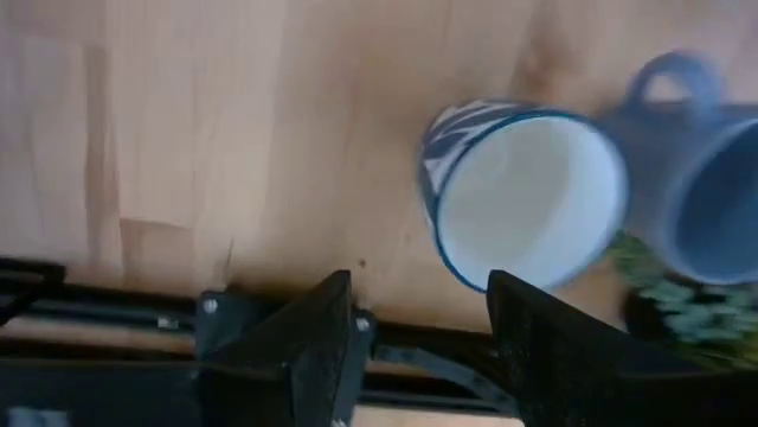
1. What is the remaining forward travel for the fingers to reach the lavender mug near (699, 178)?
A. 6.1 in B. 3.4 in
B.
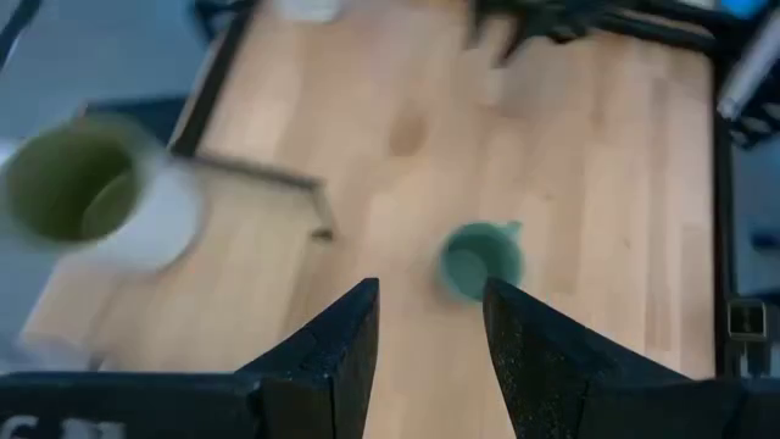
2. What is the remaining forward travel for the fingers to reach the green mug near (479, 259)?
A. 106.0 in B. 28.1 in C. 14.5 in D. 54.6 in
C.
